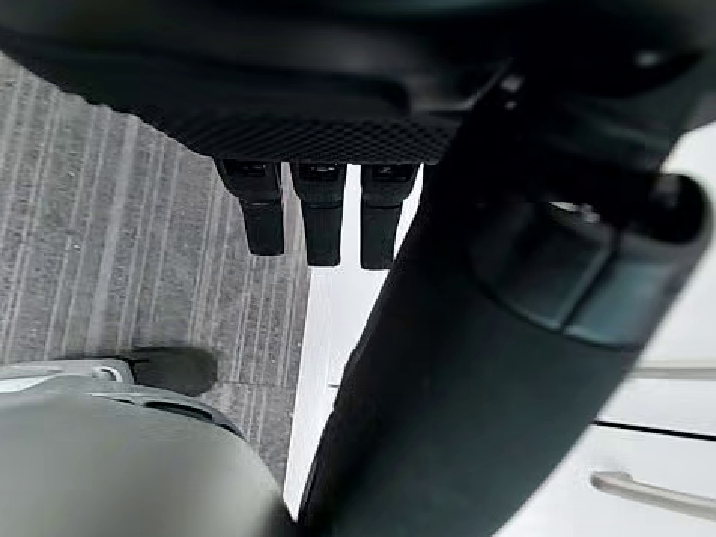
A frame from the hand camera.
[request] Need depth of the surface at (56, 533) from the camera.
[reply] Roughly 6.2cm.
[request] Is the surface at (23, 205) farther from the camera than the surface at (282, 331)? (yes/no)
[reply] No.
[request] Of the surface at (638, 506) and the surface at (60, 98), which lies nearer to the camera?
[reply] The surface at (638, 506).
